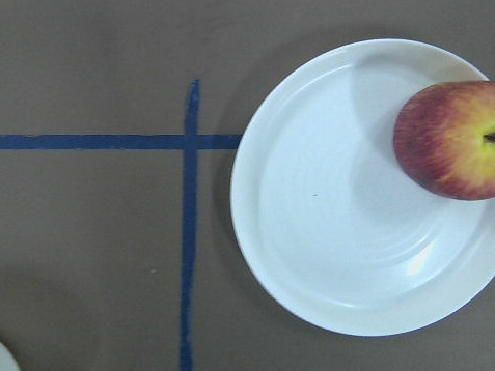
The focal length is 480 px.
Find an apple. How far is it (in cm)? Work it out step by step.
Position in the image: (466, 134)
Endpoints: (465, 81), (465, 199)
Span in the image = 199 - 81 = 118 px
Real span: about 6.7 cm
Distance from the camera = focal length * real span / span in the image = 480 * 6.7 / 118 = 27.3 cm
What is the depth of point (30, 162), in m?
0.318
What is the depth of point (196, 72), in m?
0.313
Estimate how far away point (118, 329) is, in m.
0.329
